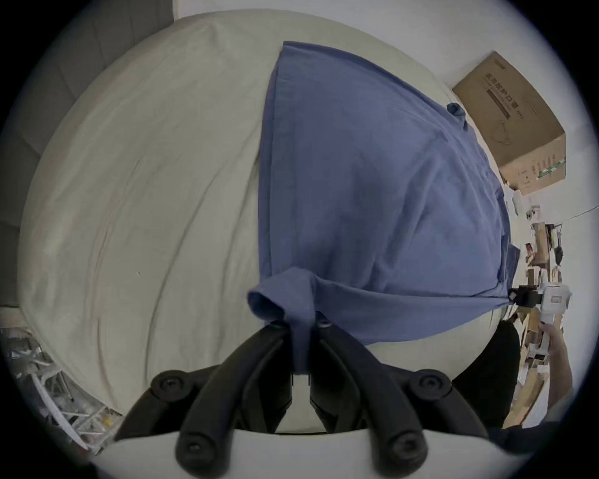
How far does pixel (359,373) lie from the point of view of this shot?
5.4cm
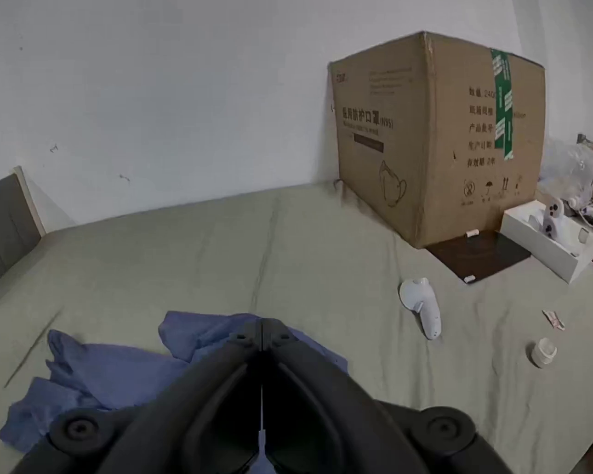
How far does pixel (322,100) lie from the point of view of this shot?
96.1cm
